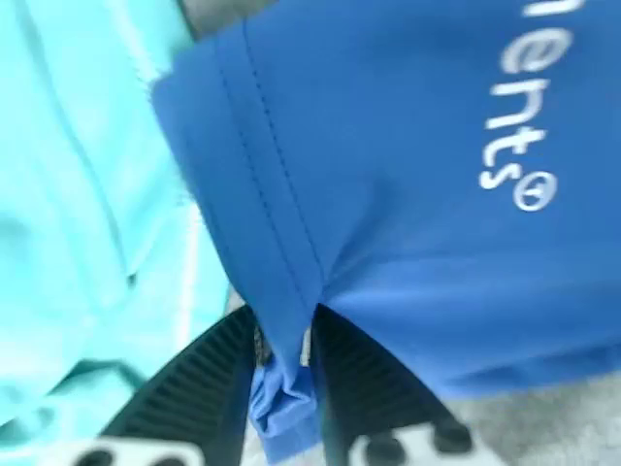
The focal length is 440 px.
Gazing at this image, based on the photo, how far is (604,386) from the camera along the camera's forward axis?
217 millimetres

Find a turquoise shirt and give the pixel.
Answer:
[78, 243]

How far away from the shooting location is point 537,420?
0.733 ft

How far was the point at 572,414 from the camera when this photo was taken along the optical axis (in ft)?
0.739
